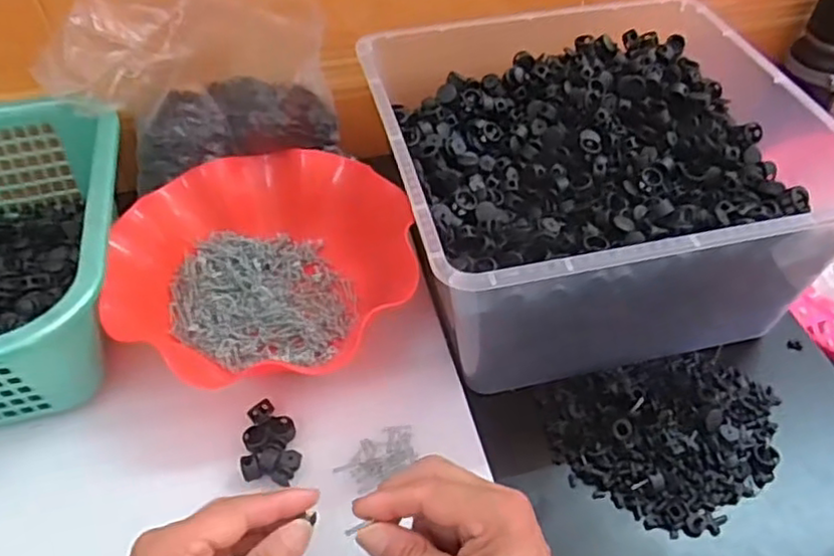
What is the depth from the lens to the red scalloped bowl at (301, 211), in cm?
51.5
